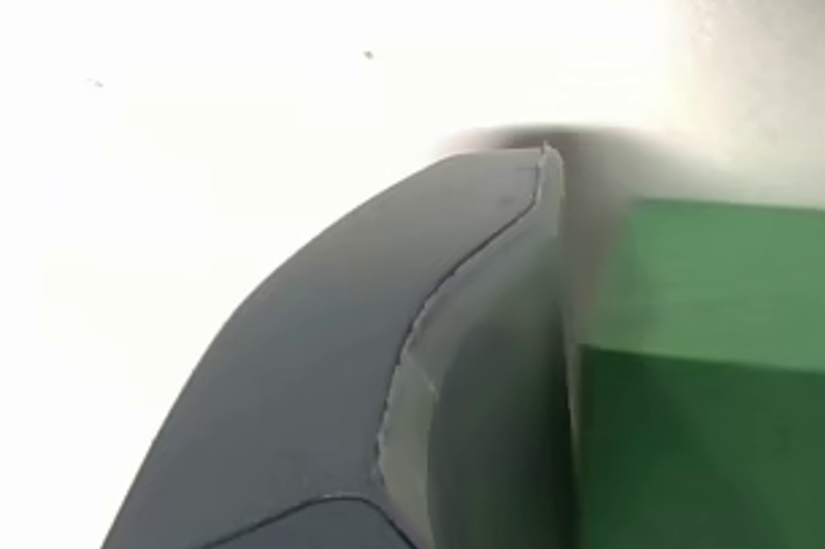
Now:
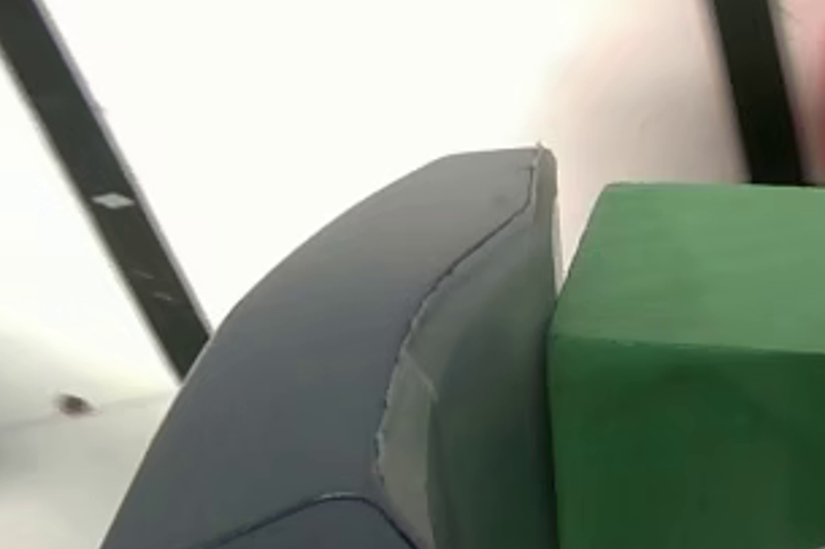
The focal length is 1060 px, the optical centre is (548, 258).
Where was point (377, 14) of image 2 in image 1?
out of view
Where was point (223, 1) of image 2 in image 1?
out of view
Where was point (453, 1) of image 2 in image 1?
out of view
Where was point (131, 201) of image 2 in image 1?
out of view
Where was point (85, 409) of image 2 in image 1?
out of view
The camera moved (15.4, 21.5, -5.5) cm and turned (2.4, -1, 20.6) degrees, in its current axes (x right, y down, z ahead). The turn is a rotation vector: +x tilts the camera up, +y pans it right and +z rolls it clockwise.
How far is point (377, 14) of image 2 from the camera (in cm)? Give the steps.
Match in image 1: out of view, so can't triangulate
Estimated depth ≈ 27.9 cm
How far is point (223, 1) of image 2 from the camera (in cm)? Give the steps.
Match in image 1: out of view, so can't triangulate
Estimated depth ≈ 28.0 cm
